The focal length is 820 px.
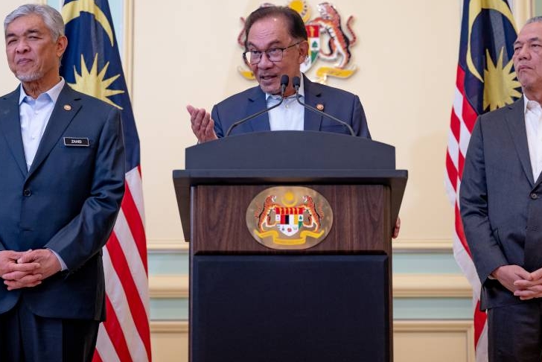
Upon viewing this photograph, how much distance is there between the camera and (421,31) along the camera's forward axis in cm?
416

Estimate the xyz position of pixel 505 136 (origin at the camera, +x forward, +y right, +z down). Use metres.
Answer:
(2.87, 0.83, -0.16)

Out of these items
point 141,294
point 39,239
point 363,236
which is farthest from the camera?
point 141,294

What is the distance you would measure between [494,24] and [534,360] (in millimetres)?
1706

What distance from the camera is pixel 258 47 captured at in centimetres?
270

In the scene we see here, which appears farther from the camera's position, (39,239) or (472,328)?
(472,328)

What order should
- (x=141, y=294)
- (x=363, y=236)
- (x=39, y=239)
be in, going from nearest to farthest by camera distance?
(x=363, y=236) < (x=39, y=239) < (x=141, y=294)

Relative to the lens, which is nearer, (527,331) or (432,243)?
(527,331)

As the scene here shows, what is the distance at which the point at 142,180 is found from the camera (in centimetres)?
404

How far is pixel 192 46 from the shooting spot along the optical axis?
418 cm

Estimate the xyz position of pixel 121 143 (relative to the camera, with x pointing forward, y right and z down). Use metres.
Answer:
(2.69, -0.49, -0.12)

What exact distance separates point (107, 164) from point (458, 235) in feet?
5.49

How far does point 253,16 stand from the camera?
2792 mm

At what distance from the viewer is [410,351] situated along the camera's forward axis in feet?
13.2

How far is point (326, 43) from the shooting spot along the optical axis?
163 inches

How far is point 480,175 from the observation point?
2891mm

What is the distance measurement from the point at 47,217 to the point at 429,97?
227 cm

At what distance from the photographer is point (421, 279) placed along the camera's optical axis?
403cm

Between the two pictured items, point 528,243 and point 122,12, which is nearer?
point 528,243

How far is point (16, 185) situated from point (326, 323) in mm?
1200

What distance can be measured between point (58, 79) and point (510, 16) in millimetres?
2137

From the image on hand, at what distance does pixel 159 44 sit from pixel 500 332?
2.31 meters

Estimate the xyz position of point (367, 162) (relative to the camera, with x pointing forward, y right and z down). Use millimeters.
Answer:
(1838, 218, -43)
